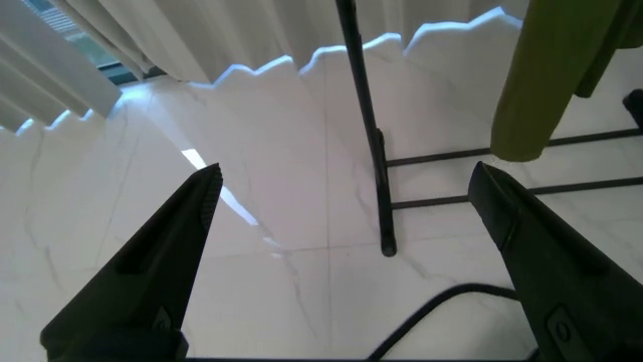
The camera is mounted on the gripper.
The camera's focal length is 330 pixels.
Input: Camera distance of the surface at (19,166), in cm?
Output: The surface at (19,166) sits about 141 cm away.
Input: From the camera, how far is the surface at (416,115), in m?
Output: The surface at (416,115) sits about 1.06 m away.
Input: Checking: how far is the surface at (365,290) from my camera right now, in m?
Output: Roughly 0.83 m from the viewpoint.
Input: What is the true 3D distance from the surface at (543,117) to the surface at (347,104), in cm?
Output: Just about 75 cm.
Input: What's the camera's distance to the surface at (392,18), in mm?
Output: That's 1178 mm.
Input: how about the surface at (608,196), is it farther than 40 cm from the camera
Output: Yes
